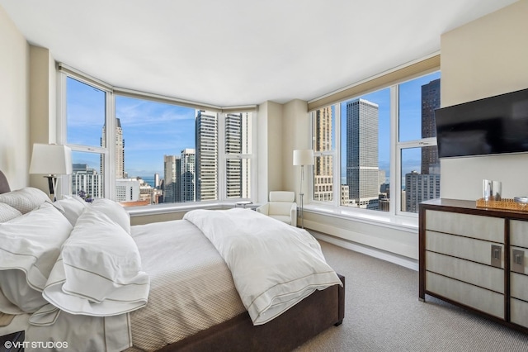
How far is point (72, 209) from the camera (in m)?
1.756
